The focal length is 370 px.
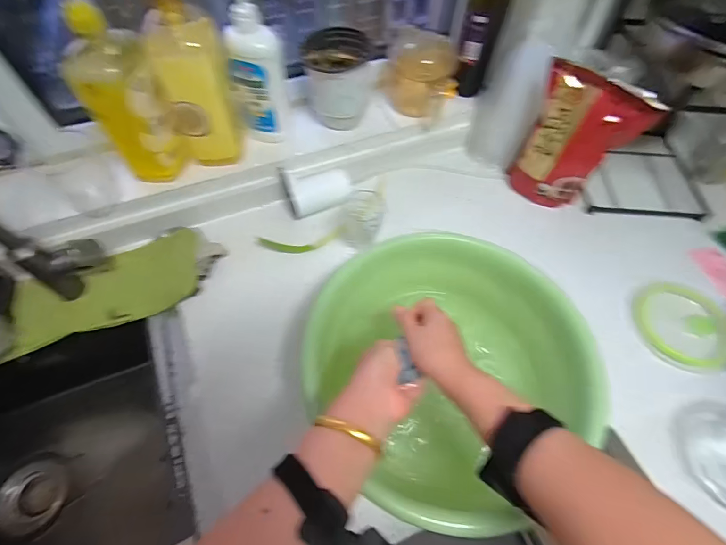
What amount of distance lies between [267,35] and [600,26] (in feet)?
1.91

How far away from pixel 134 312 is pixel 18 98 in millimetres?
371

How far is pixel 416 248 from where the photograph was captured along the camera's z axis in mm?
518

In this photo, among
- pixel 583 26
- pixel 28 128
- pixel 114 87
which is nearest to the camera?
pixel 114 87

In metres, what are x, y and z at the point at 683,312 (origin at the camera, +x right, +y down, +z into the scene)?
(0.523, 0.066, 0.599)

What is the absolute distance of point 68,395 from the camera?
681mm

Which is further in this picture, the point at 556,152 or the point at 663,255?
the point at 663,255

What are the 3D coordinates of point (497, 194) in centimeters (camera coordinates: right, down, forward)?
(29.8, -17.2, 81.3)

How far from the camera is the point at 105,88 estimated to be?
0.49 metres

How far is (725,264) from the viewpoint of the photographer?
655mm

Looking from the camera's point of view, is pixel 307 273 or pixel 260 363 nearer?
pixel 260 363

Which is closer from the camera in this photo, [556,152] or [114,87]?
[114,87]

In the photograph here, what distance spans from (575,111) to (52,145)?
869mm

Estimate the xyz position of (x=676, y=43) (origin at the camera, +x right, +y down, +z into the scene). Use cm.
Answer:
(46.2, -33.7, 54.1)

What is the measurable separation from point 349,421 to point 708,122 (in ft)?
3.19

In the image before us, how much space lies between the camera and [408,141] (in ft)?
2.49

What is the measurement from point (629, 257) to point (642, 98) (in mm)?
304

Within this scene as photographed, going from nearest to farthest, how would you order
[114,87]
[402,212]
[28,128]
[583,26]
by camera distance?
[114,87], [28,128], [583,26], [402,212]

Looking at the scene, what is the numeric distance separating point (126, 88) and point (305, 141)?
29.3cm

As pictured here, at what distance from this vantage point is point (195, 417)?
1.647ft

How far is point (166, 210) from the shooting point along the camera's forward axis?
2.094 feet

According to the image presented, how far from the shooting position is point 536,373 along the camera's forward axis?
0.50 m

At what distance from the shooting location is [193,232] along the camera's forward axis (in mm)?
633
